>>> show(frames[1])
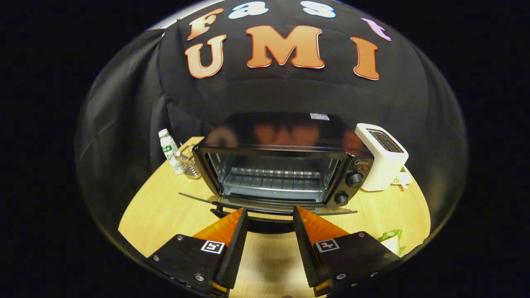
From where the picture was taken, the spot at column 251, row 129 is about 26.5 cm away.
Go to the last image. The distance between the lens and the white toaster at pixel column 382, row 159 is 24.8 cm.
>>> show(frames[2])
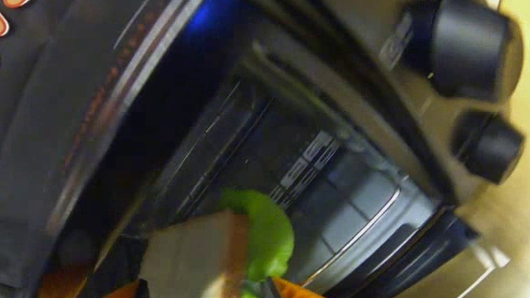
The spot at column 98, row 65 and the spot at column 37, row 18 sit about 15.0 cm from each other.
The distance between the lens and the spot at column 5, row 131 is 41.3 cm.
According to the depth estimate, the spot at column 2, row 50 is 33.5 cm from the camera.
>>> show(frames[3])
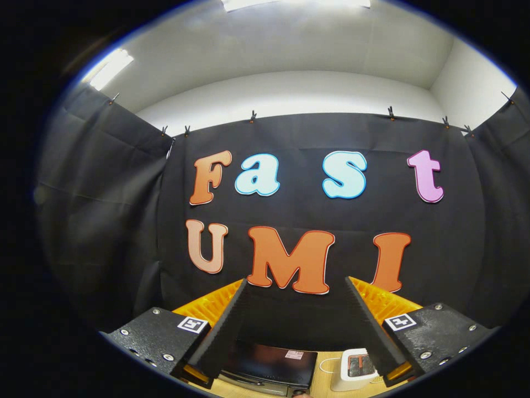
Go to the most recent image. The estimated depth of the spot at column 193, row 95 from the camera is 209.4 cm.
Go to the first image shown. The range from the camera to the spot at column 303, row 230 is 9.3 cm.
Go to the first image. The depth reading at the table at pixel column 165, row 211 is 28.2 cm.
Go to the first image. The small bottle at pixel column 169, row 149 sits 36.1 cm from the camera.
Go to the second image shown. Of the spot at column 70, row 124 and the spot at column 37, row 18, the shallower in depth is the spot at column 37, row 18.
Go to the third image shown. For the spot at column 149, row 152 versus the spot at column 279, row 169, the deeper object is the spot at column 149, row 152.
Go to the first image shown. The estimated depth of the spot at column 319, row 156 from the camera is 19.7 cm.
